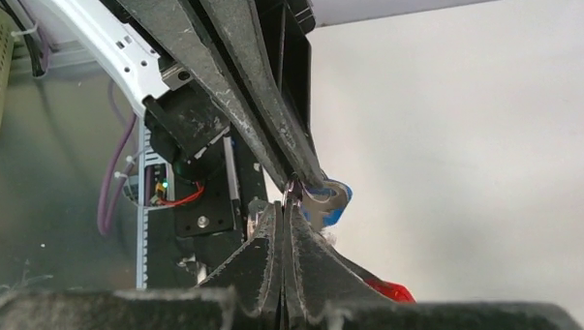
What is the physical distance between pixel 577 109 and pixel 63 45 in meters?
0.808

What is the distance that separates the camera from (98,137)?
59.5 centimetres

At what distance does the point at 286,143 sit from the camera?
14.2cm

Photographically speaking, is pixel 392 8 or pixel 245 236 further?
pixel 392 8

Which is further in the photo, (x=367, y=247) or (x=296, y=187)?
(x=367, y=247)

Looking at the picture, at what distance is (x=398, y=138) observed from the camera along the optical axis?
1.896ft

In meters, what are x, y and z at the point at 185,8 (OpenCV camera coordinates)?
(-0.035, -0.051, 0.135)

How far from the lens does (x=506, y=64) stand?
0.646 meters

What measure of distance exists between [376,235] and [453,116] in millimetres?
221

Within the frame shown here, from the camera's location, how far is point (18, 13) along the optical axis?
63.5 centimetres

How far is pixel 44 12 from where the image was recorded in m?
0.651

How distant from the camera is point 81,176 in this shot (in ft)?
1.830

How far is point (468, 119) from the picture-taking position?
59.1 centimetres

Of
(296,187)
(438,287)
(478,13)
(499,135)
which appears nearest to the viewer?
(296,187)

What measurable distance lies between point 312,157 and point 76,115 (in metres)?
0.579

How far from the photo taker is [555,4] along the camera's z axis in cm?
72.1

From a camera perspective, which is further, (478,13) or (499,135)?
(478,13)

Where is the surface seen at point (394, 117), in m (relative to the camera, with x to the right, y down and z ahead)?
(0.146, -0.068, 0.598)

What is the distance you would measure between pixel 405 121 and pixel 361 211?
0.159 metres

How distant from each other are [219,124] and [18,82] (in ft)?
1.399

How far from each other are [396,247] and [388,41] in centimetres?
36.1

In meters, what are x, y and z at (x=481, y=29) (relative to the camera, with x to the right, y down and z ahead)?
(0.315, -0.225, 0.694)

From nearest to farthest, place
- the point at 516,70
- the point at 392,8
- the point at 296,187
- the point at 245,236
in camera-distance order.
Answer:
the point at 296,187, the point at 245,236, the point at 516,70, the point at 392,8
